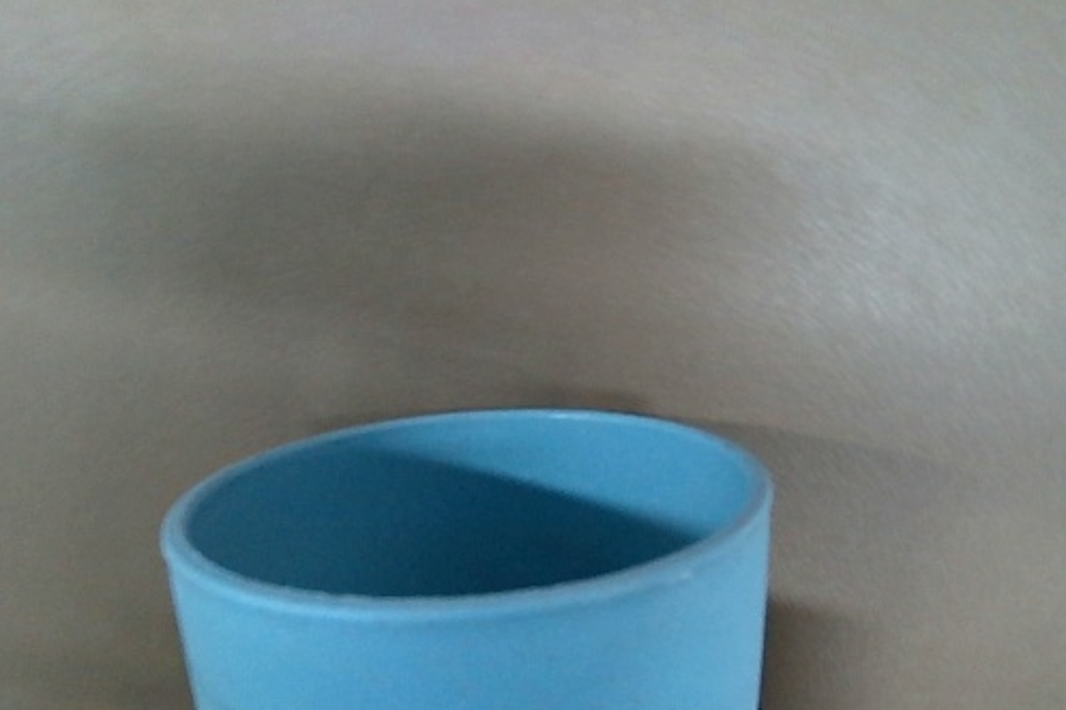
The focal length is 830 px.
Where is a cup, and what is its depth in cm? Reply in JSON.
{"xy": [472, 629], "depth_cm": 7.7}
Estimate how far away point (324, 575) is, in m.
0.131
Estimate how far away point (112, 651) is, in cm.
16.7
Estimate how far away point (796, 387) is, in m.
0.144
